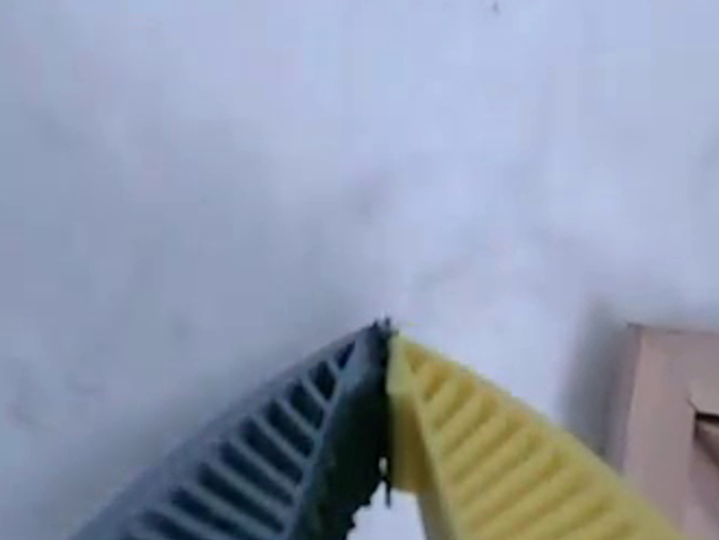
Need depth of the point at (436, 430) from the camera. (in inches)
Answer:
4.3 inches.
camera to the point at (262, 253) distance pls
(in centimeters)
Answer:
12.4 centimeters.
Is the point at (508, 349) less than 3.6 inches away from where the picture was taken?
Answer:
No.
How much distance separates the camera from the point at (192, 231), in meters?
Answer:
0.123 meters.
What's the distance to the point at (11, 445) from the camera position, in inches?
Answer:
5.0 inches.
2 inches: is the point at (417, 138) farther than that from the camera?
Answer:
Yes.
